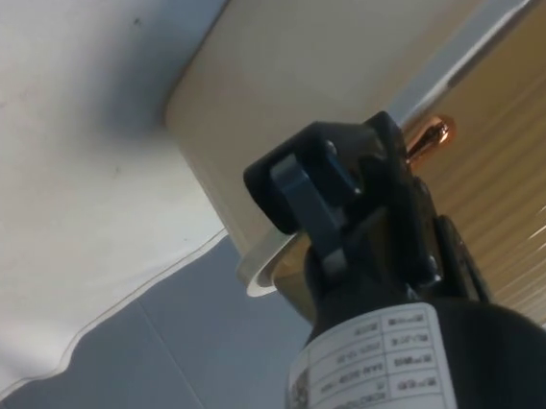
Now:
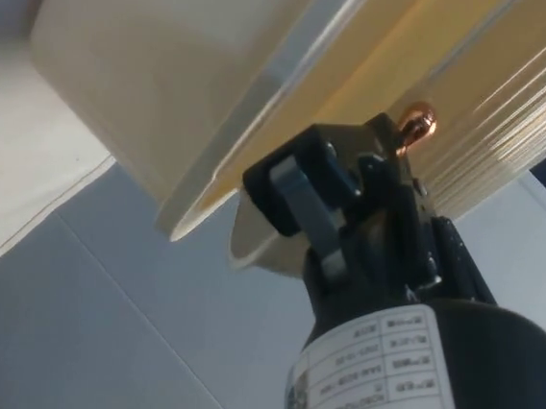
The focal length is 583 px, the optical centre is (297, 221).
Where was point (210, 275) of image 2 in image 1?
[264, 367]
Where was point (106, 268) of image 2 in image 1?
[164, 348]
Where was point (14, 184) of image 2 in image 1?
[132, 259]
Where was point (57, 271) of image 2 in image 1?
[117, 345]
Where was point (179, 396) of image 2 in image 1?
out of view
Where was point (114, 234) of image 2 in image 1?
[177, 315]
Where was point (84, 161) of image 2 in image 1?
[191, 244]
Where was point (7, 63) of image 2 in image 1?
[163, 156]
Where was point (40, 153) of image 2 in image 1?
[161, 233]
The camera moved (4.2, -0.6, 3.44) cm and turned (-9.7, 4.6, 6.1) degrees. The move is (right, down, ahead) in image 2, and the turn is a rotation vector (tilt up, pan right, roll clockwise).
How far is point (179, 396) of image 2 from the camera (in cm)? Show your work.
Match in image 1: out of view, so can't triangulate
Depth: about 150.7 cm
